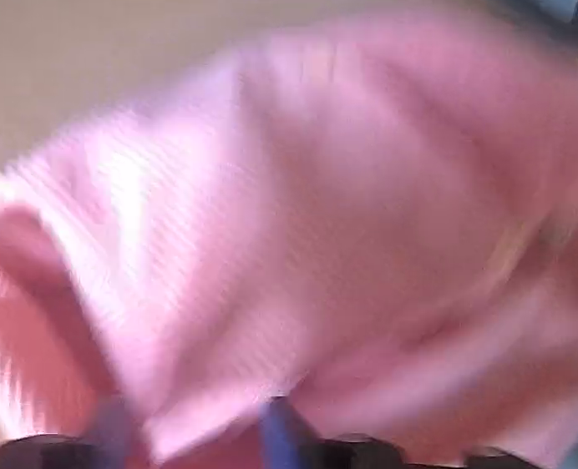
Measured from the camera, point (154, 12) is 43.9 cm away.
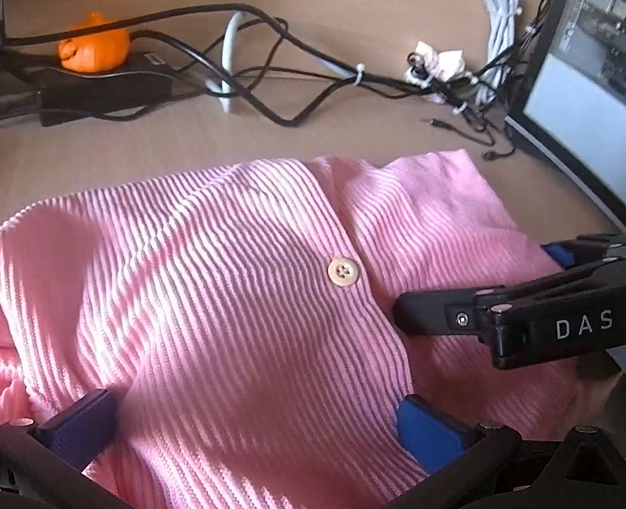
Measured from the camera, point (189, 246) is 15.9 cm away.
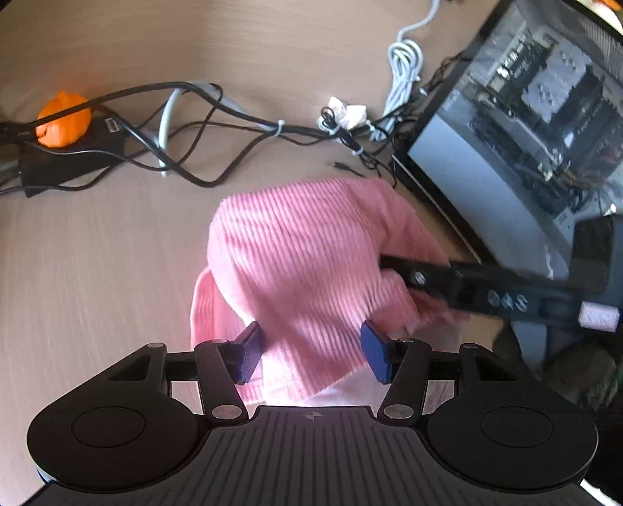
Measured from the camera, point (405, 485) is 4.0 cm away.
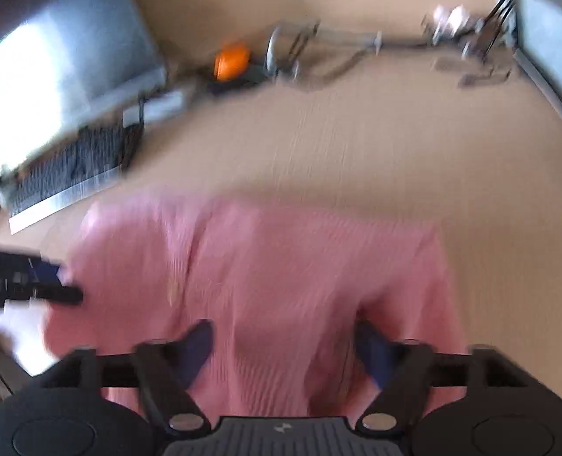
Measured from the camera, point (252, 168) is 35.2 cm away.
